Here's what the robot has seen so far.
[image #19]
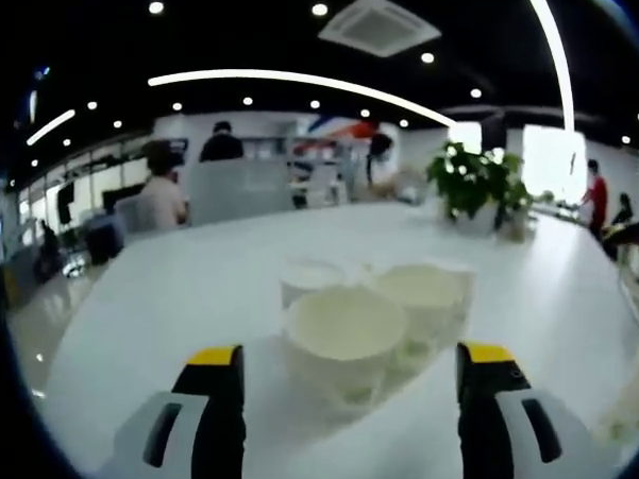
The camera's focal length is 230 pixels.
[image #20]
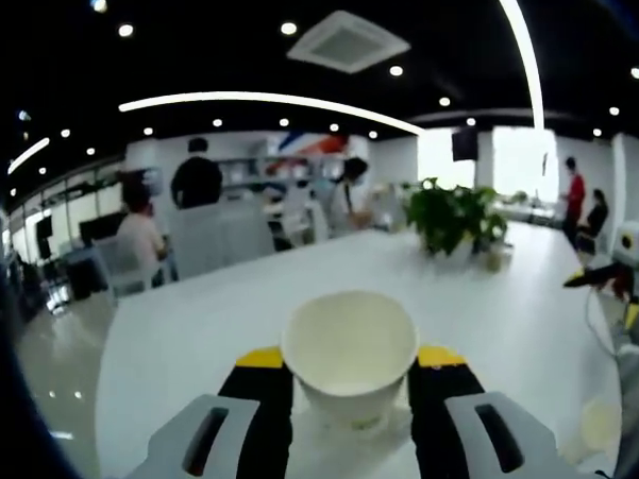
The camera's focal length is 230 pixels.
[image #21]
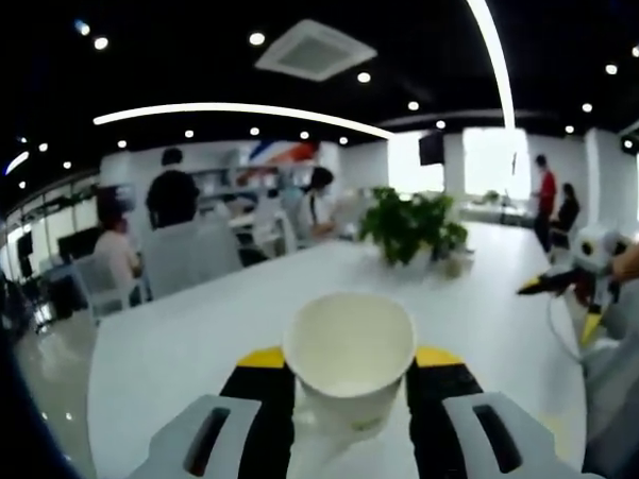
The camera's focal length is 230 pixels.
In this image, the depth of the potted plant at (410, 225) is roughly 622 mm.
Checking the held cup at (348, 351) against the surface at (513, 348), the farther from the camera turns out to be the surface at (513, 348).
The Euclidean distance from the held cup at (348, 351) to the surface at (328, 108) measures 5262 mm.
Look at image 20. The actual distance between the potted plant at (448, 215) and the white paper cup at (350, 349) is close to 620 mm.
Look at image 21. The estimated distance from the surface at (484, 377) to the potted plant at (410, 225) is 459 mm.
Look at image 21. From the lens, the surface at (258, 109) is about 3232 mm away.
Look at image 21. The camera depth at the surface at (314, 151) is 6280 mm.
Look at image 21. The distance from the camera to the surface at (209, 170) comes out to 4438 mm.
